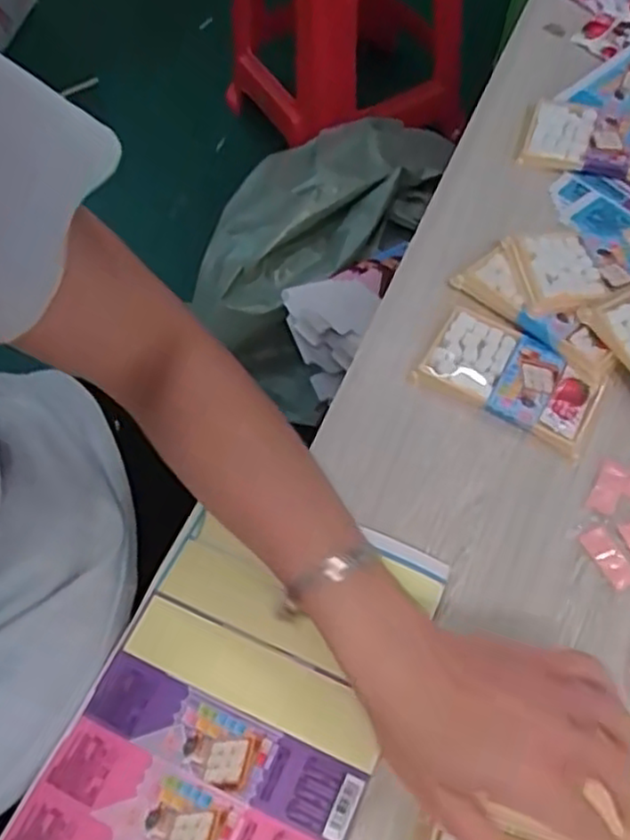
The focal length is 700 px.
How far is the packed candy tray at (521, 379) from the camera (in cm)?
51.4
